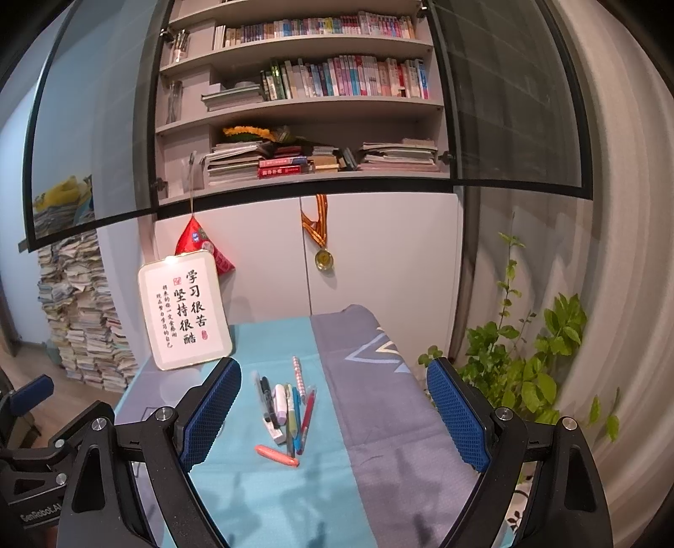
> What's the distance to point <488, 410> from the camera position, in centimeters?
Around 7.0 cm.
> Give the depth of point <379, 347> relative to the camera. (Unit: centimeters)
Maybe 53.7 cm.
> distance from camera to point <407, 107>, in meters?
It's about 0.730 m away.
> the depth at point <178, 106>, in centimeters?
64.4 cm, roughly.
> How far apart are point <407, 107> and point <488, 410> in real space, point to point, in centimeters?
roughly 96.9 cm
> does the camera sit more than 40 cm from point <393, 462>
no
